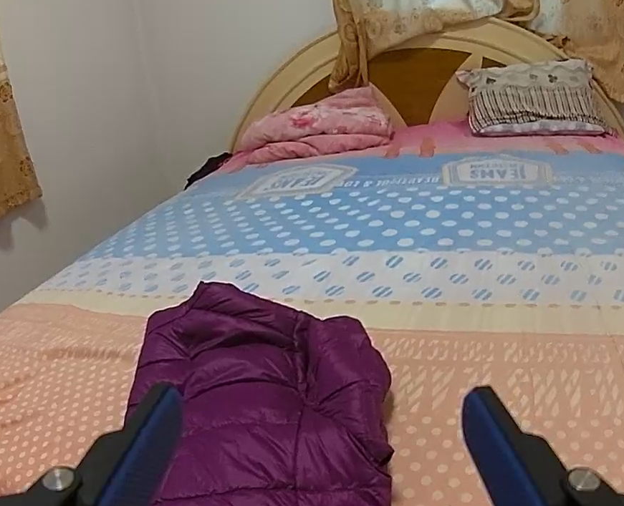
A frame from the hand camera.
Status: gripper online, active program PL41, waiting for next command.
<question>Compare the depth of point x=175, y=160 and point x=115, y=156; which is closer to the camera?</question>
<answer>point x=115, y=156</answer>
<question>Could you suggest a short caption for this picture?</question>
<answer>Bedroom scene seen past a gripper</answer>
<question>Do you think point x=137, y=247 or the point at x=582, y=431 is closer to the camera?</question>
<answer>the point at x=582, y=431</answer>
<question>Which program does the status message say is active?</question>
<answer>The active program is PL41.</answer>
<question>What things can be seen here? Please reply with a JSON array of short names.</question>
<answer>["bed", "bed sheet", "headboard", "pillow", "folded pink blanket", "purple puffer garment", "curtains", "wall", "gripper fingers"]</answer>
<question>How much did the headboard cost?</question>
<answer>Can't tell from a photo</answer>
<question>Give me the range from the camera to point x=390, y=95. Measure in feet.</question>
<answer>6.3 ft</answer>
<question>How far from the camera would you say the shiny purple quilted puffer jacket at x=260, y=446 is, in feet?</question>
<answer>1.0 ft</answer>
